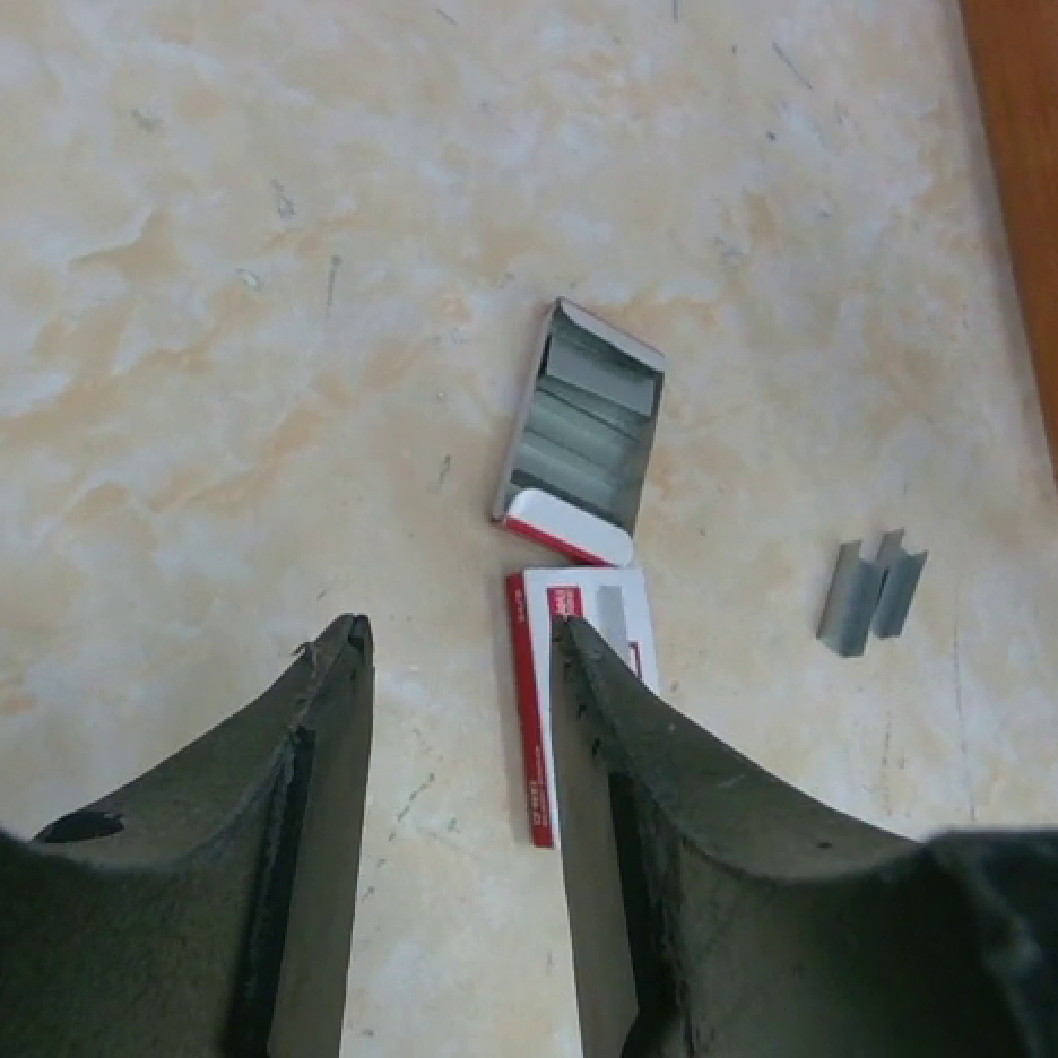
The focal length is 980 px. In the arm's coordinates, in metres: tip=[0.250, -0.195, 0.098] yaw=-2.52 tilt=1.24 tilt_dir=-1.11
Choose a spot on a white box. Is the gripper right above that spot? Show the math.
White box: pixel (600, 595)
Spot straight below the gripper: (298, 710)
Gap right in the picture ≈ 0.075 m
Gap up in the picture ≈ 0.033 m
Picture right, in the arm's axes = (cos(yaw), sin(yaw)) = (cos(-2.52), sin(-2.52)) = (-0.813, -0.582)
Picture up, in the arm's axes = (-sin(yaw), cos(yaw)) = (0.582, -0.813)
Move = gap right * picture right + gap up * picture up = 0.075 * (-0.813, -0.582) + 0.033 * (0.582, -0.813) = (-0.042, -0.070) m
New position = tip + move = (0.250, -0.195) + (-0.042, -0.070) = (0.208, -0.265) m
Length of the move = sqrt((-0.042)^2 + (-0.070)^2) = 0.082 m
Lined up (within 0.02 m)? 0.082 >= 0.02, so no
